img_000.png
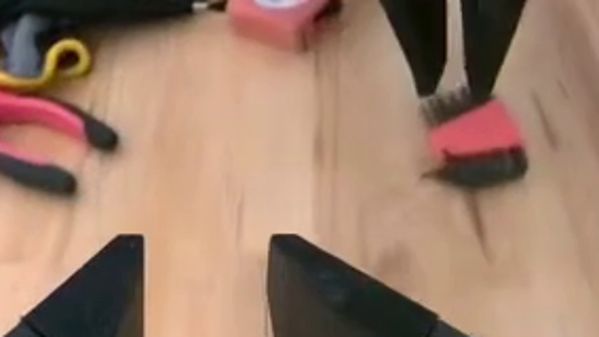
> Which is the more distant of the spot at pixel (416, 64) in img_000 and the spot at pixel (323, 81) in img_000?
the spot at pixel (323, 81) in img_000
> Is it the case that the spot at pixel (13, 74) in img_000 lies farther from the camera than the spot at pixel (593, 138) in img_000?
yes
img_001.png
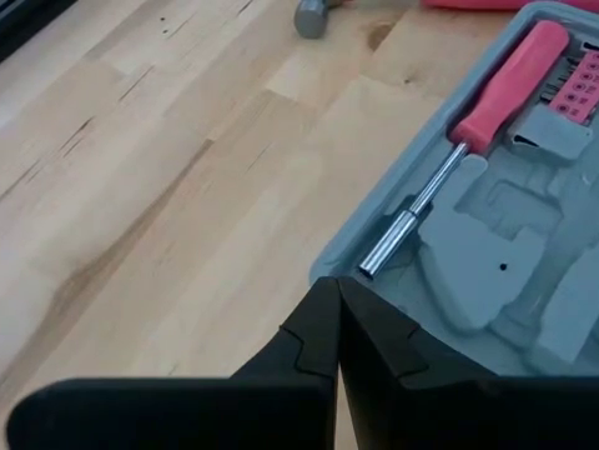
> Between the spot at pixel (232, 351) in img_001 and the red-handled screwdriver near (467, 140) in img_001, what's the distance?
approximately 14.5 centimeters
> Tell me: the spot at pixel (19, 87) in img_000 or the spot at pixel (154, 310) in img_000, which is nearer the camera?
the spot at pixel (154, 310) in img_000
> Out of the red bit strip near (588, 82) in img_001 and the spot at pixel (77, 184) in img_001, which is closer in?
the red bit strip near (588, 82) in img_001
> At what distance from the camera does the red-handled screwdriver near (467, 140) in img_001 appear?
approximately 19.0 centimeters
